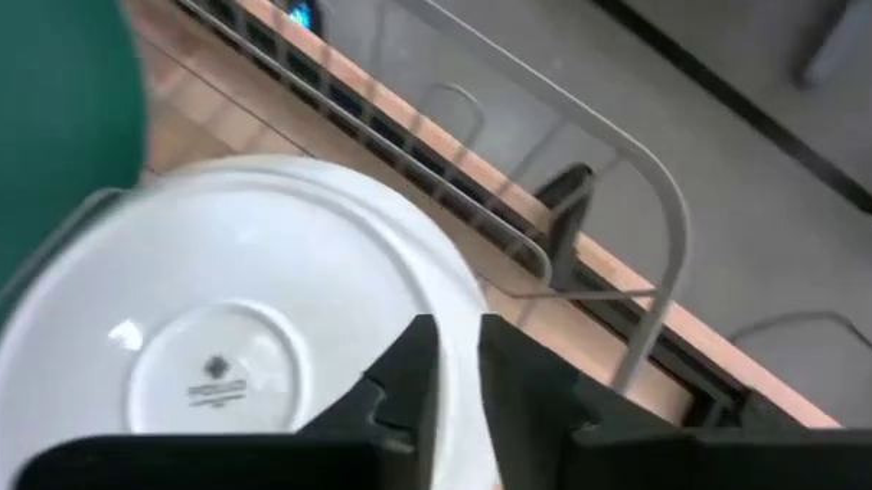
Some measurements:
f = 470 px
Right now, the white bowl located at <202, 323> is 127 mm from the gripper tips.
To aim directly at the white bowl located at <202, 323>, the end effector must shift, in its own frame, down.
